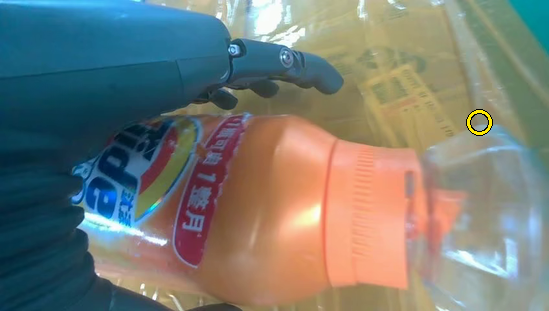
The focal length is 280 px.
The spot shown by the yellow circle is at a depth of 14.5 cm.
